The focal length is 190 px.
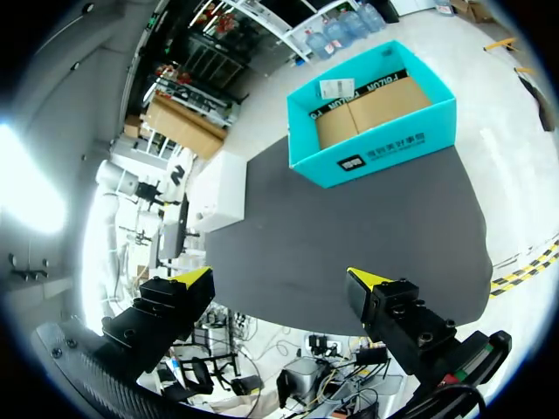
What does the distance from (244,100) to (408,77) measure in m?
3.588

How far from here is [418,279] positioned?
288 millimetres

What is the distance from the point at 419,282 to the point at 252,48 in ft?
14.602

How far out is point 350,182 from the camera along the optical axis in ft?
1.560

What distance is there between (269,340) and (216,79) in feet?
19.517

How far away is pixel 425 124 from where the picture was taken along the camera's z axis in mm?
246

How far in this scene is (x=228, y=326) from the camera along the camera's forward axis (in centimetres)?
177.0

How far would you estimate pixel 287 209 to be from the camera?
623 mm

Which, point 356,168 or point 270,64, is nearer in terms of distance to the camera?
point 356,168

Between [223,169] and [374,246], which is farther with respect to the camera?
[223,169]

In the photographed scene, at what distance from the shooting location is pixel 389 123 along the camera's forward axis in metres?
0.267

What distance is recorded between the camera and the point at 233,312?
72.38 inches

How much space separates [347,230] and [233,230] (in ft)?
1.795

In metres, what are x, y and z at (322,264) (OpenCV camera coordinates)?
(0.116, 0.162, 0.473)

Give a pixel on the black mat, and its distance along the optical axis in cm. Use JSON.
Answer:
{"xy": [349, 236], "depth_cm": 44.0}

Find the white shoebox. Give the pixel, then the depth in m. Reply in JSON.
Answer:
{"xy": [223, 188], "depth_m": 0.750}

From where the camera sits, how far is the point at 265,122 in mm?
2450

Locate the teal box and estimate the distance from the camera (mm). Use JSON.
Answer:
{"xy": [376, 148], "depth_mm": 338}

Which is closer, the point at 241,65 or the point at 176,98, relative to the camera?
the point at 176,98

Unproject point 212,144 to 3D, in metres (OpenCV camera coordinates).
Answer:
(-1.353, -1.221, 3.411)
